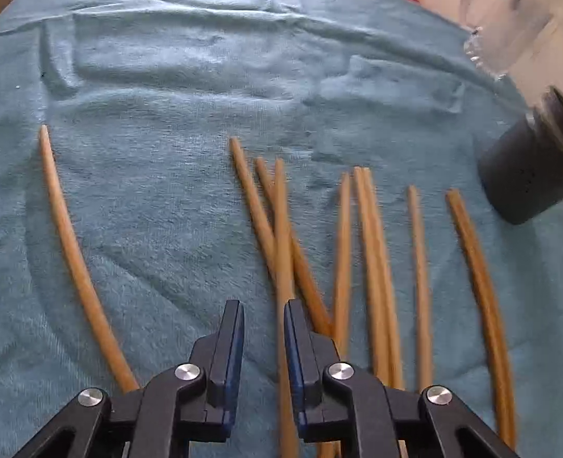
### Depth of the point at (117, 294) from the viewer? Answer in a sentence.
The estimated depth of the point at (117, 294) from the camera is 126 mm.

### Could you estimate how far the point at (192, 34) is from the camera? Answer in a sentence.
The scene depth at the point at (192, 34) is 208 mm.

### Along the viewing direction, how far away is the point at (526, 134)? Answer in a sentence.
The point at (526, 134) sits 180 mm from the camera.

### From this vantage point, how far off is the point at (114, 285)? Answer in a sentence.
In this image, the depth of the point at (114, 285) is roughly 127 mm.

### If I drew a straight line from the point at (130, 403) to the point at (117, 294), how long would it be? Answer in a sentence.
The direct distance between the point at (130, 403) and the point at (117, 294) works out to 67 mm.

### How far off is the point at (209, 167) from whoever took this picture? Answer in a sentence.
Measured from the camera, the point at (209, 167) is 164 mm away.

